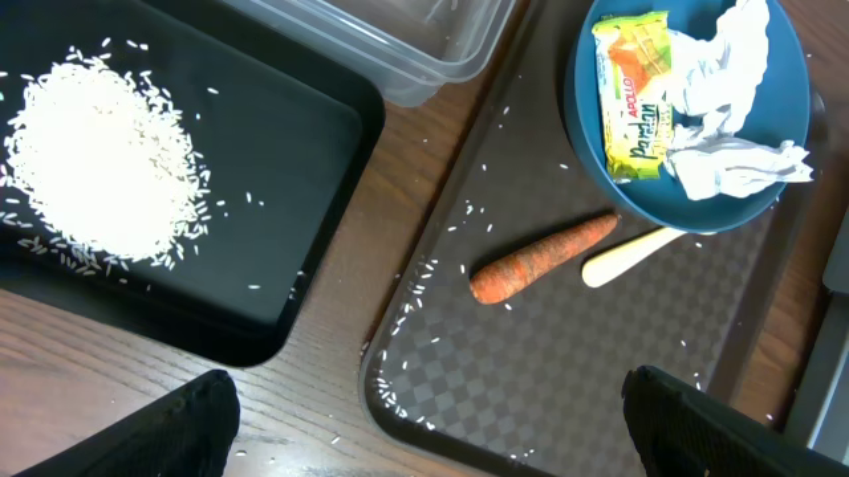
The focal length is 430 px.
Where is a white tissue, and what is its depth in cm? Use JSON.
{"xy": [732, 167], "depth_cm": 32.0}
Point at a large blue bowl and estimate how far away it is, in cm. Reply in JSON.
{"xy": [776, 121], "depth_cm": 33.5}
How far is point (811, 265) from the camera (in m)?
0.40
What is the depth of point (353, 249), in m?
0.30
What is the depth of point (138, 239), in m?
0.26
